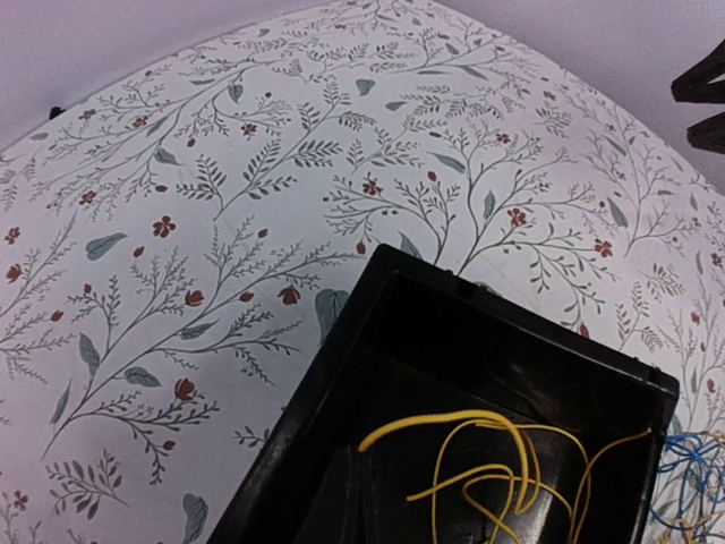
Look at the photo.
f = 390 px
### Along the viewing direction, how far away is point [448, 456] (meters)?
The depth is 0.168 m.

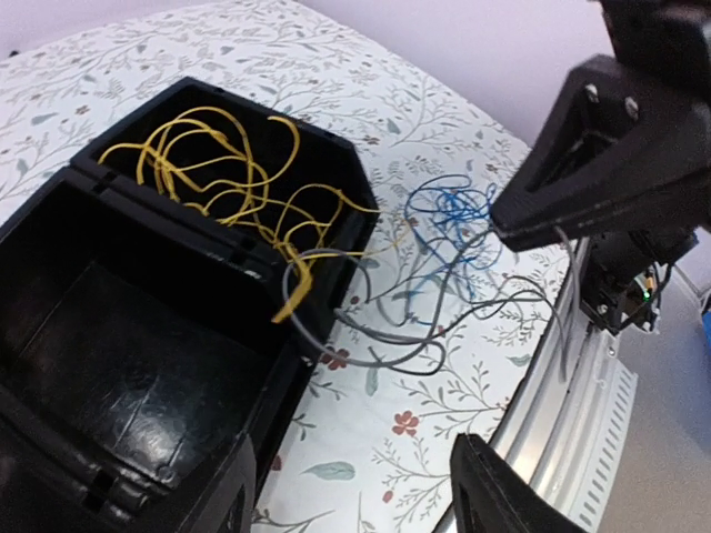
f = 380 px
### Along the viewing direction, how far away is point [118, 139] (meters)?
The depth is 0.194 m.

